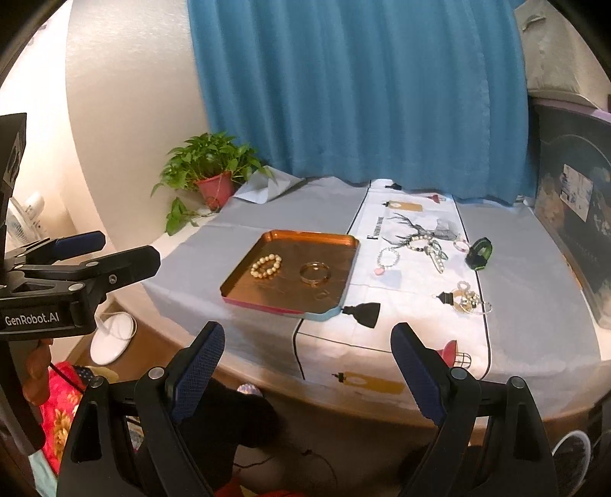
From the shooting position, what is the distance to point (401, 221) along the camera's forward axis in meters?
0.602

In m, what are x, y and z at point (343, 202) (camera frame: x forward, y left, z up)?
(0.745, -0.120, 0.182)

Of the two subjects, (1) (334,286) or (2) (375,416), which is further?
(2) (375,416)

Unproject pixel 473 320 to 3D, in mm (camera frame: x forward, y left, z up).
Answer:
(317, -284, -104)

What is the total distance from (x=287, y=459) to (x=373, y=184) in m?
1.024

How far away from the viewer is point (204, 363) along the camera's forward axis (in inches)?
3.39

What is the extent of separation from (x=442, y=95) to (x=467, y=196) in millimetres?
340

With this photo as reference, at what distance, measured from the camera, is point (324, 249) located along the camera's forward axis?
543 mm

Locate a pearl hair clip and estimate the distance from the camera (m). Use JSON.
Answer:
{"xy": [435, 255], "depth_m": 0.466}

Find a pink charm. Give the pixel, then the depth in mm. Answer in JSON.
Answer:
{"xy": [380, 271], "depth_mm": 455}

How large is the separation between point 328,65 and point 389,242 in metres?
0.641

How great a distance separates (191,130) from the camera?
0.796 m

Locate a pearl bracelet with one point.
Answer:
(266,266)

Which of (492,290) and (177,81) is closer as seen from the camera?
(492,290)

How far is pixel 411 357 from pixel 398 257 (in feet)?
1.402

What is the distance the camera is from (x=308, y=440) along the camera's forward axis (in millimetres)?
602

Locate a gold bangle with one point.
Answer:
[314,273]

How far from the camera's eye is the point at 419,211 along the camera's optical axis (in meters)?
0.640

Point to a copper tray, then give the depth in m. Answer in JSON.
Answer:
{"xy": [267, 304], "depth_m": 0.429}

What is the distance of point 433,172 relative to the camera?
0.665 m

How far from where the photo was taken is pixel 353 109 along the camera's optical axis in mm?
654
